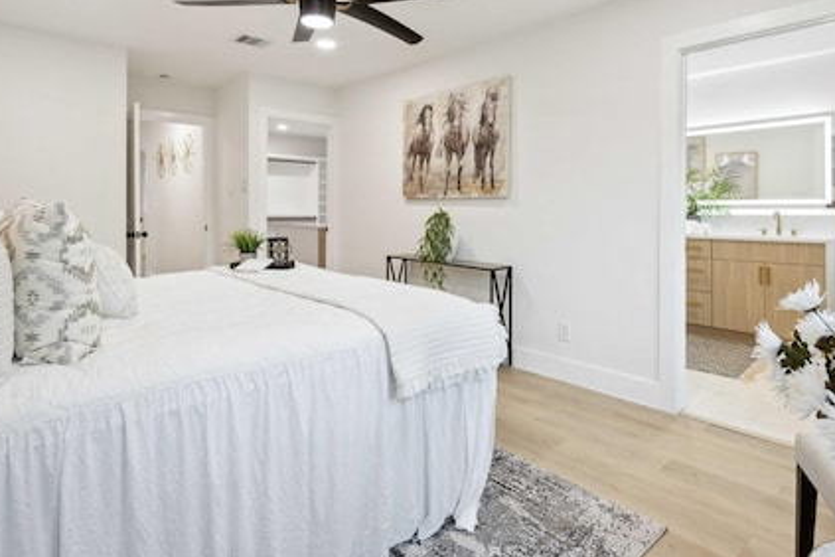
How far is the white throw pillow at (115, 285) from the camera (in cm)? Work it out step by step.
Edge pixels: (104, 244), (116, 319)
Real size ≈ 26.6 cm
Size in pixels = sqrt((116 - 104)^2 + (319 - 244)^2) = 76 px
Focal length ≈ 480 px
Depth = focal length * real size / size in pixels = 480 * 26.6 / 76 = 168.0 cm
